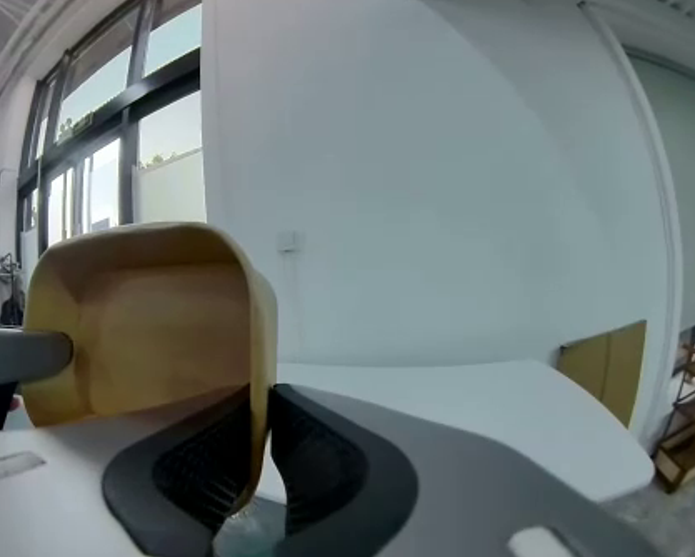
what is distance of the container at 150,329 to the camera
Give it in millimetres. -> around 119 millimetres
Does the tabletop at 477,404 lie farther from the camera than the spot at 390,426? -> yes
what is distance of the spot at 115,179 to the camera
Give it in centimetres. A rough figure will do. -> around 133 centimetres
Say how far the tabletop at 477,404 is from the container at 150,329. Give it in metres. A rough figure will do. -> around 0.72 metres
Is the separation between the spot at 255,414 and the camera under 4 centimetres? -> no
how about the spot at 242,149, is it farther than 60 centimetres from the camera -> yes
